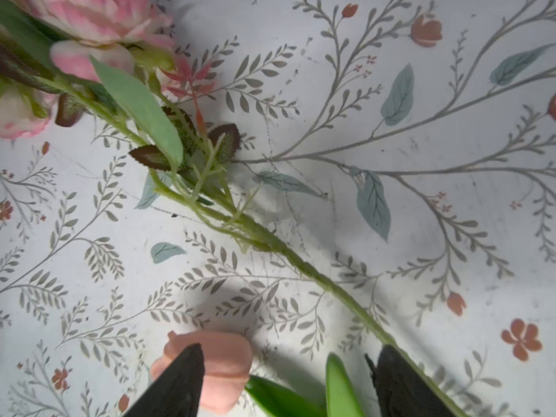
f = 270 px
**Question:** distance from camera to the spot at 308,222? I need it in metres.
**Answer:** 0.146 metres

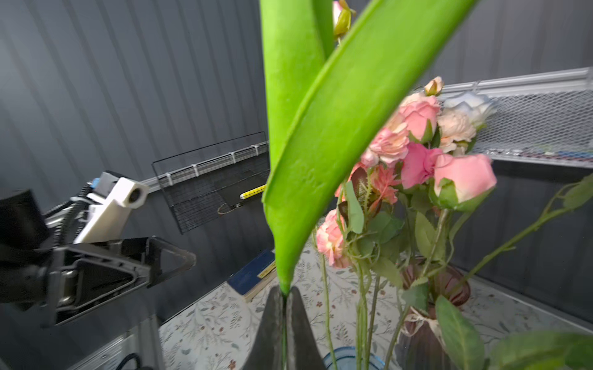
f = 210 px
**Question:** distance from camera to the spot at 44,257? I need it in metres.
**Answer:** 0.238 metres

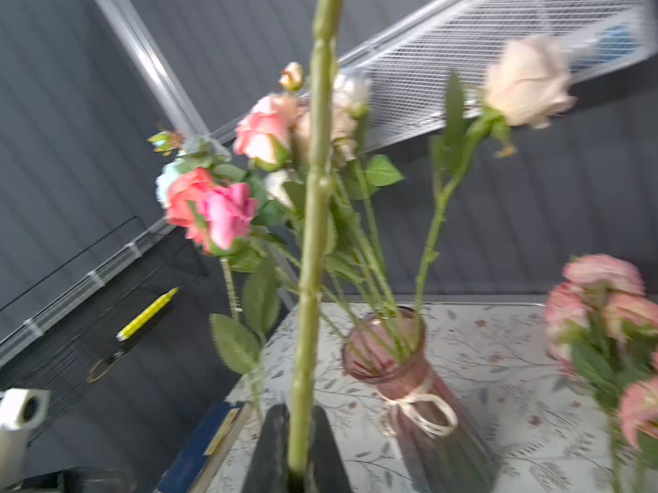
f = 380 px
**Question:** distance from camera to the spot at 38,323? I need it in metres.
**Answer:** 0.635 metres

